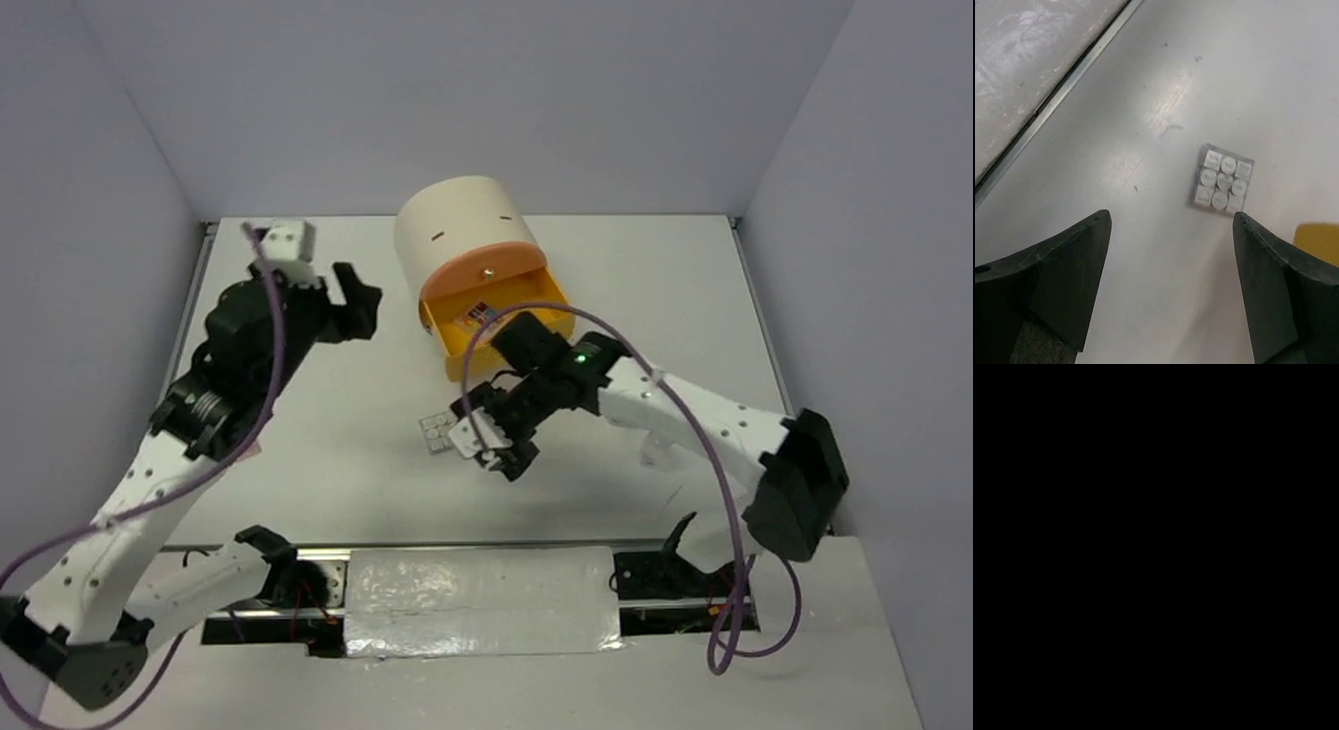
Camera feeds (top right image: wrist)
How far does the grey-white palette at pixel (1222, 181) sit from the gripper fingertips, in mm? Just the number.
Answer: 204
